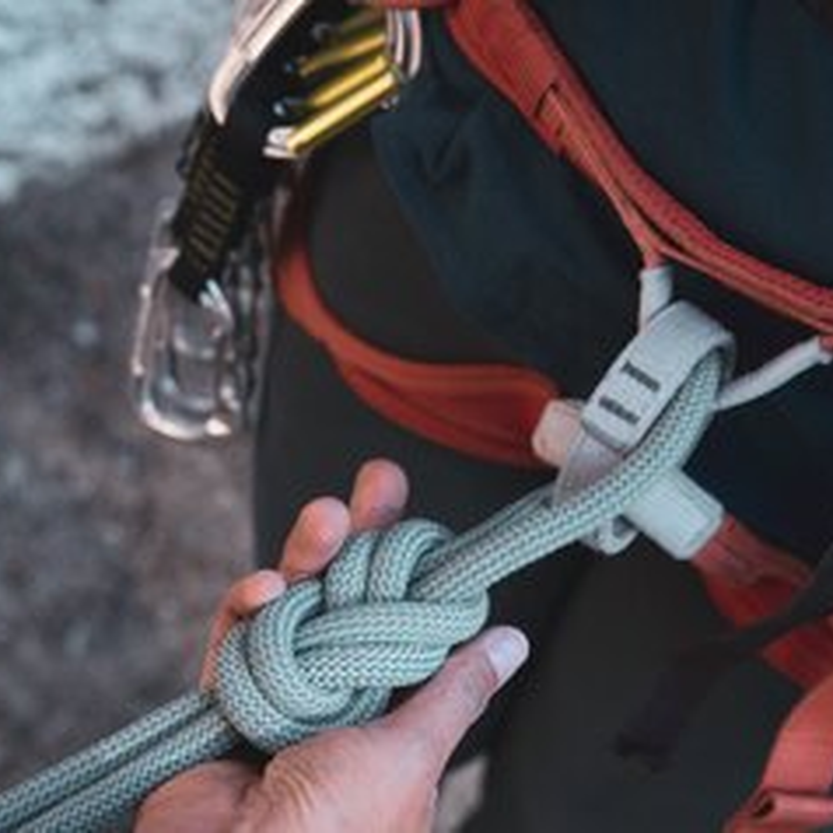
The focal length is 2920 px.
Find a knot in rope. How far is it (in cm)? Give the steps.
Pixel: (344, 638)
Opposite edges: (225, 715), (449, 537)
Size in pixels = sqrt((449 - 225)**2 + (715 - 537)**2) = 286 px
Actual size ~ 8.2 cm
Depth = focal length * actual size / size in pixels = 2920 * 8.2 / 286 = 83.7 cm
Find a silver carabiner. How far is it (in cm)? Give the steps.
Pixel: (194, 351)
Opposite edges: (166, 215), (204, 439)
Size in pixels = sqrt((204 - 166)**2 + (439 - 215)**2) = 227 px
Actual size ~ 9.6 cm
Depth = focal length * actual size / size in pixels = 2920 * 9.6 / 227 = 123.5 cm
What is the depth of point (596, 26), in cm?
93.3
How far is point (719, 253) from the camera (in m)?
0.912
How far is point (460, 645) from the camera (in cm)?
86.5
